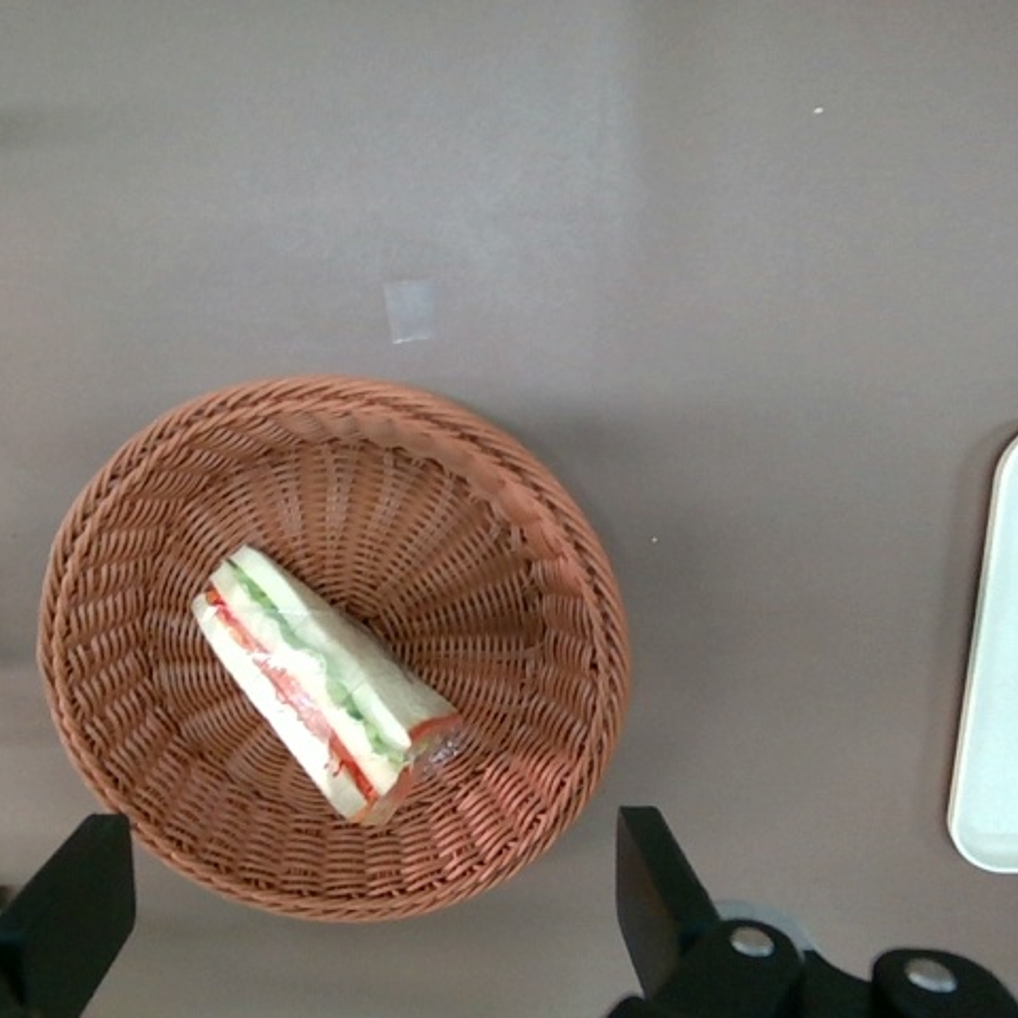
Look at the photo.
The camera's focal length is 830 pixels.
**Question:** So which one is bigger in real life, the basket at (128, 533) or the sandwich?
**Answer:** The basket

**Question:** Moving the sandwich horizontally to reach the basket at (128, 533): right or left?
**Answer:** Left

